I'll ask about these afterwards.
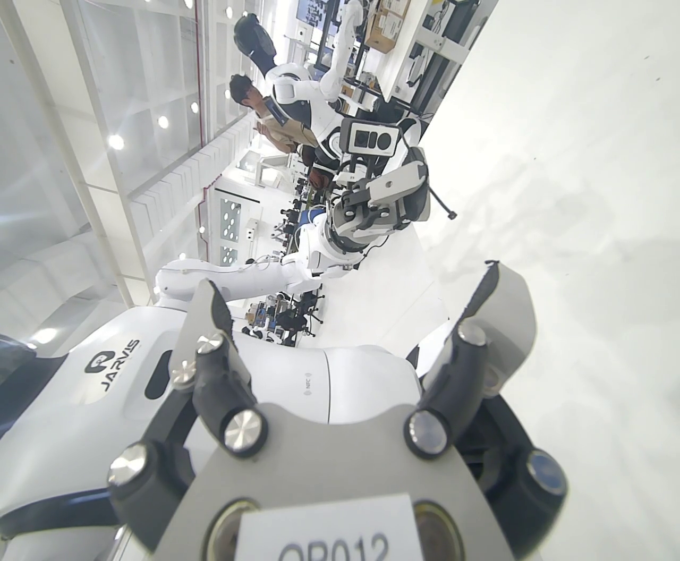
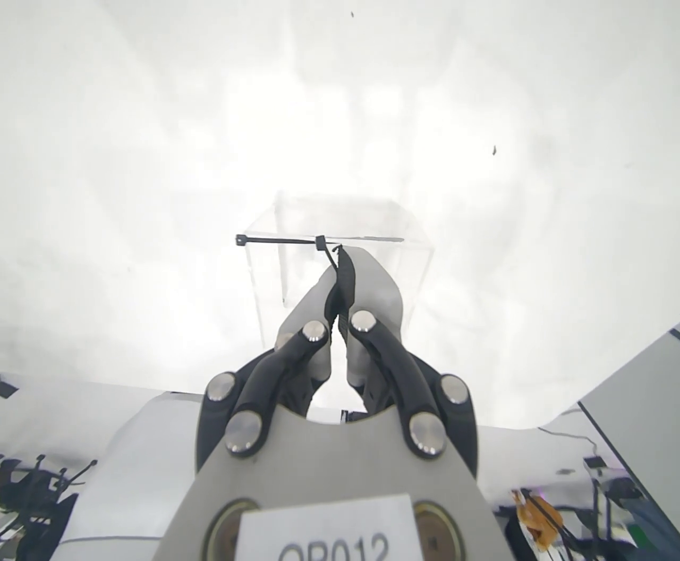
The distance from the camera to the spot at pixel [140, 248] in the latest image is 17cm.
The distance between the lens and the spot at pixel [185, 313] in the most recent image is 20cm.
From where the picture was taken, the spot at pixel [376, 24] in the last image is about 10cm away.
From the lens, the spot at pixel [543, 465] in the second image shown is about 221cm away.
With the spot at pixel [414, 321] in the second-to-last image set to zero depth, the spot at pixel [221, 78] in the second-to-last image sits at 356cm.
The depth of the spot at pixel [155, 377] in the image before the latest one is 34cm.
